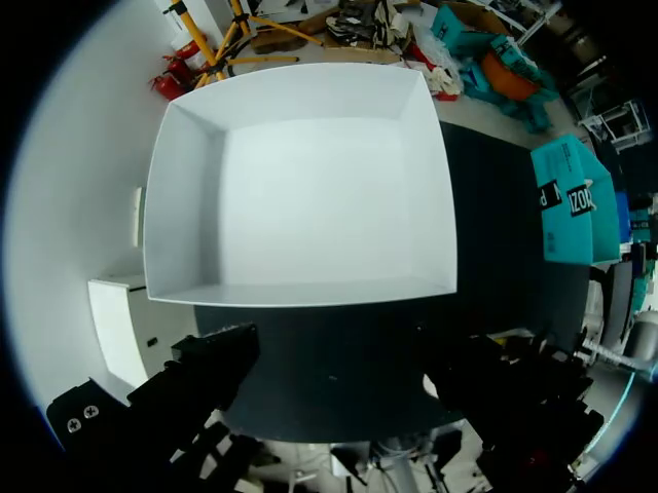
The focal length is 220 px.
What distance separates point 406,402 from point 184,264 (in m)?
0.49

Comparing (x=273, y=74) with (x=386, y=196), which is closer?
(x=273, y=74)

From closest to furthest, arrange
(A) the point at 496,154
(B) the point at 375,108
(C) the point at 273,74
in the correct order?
1. (C) the point at 273,74
2. (B) the point at 375,108
3. (A) the point at 496,154

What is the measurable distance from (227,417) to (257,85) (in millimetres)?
650

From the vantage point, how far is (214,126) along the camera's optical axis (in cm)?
31.6

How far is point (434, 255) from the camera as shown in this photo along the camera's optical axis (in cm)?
26.0

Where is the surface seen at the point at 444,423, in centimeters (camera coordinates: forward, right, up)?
(35.0, 26.5, -41.4)

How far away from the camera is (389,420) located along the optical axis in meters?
0.35

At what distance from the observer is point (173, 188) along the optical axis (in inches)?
10.39

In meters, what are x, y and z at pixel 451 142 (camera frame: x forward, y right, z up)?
(0.344, 0.231, 0.217)

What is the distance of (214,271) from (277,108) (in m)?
0.30

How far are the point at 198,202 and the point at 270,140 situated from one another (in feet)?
0.57

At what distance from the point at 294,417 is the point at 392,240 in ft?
1.32

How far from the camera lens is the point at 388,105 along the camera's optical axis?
299 millimetres

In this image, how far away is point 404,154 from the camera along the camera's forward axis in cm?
33.8

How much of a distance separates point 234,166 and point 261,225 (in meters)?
0.12

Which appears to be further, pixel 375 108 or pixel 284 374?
pixel 284 374

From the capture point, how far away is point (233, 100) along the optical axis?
0.25 metres

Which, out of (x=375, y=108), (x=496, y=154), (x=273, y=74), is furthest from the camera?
(x=496, y=154)

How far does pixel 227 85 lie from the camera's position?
21.6 cm

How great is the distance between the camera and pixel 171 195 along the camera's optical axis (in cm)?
26.1

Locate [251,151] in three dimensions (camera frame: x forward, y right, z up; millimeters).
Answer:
(342, -150, 182)

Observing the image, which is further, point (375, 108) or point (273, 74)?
point (375, 108)
